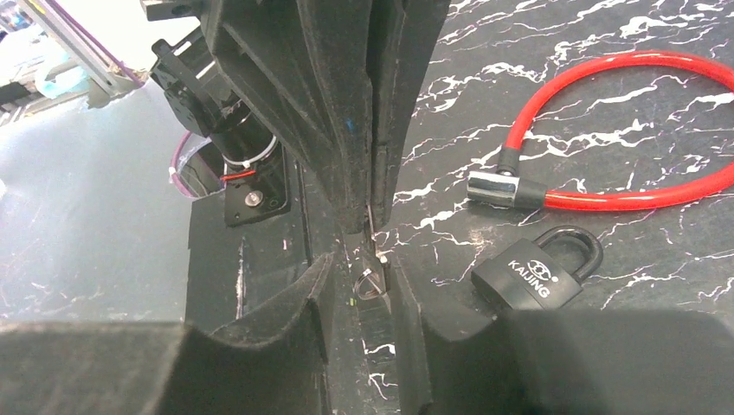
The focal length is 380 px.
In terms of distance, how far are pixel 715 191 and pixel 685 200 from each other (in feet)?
0.072

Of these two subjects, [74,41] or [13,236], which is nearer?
[13,236]

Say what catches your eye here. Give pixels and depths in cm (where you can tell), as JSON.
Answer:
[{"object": "key", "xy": [370, 282]}, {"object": "red cable lock", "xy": [623, 130]}, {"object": "padlock", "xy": [537, 273], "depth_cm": 24.8}]

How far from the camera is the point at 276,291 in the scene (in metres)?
0.326

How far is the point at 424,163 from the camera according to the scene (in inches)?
14.22

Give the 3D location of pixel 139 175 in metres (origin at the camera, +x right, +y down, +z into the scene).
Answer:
(-0.288, -0.046, 0.472)

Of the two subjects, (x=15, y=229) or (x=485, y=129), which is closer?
(x=485, y=129)

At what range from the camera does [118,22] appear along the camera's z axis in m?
0.558

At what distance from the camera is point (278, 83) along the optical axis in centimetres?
11.2

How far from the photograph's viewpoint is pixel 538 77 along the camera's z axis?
38.6 centimetres

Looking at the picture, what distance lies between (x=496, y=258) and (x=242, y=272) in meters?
0.221

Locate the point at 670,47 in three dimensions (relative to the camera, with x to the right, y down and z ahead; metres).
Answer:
(0.297, -0.161, 0.364)

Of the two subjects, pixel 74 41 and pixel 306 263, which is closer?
pixel 306 263

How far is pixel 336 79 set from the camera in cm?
9.3

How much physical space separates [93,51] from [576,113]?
0.679 meters

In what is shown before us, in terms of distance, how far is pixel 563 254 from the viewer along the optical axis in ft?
0.910

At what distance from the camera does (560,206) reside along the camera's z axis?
289 millimetres

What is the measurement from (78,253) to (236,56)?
0.420 m
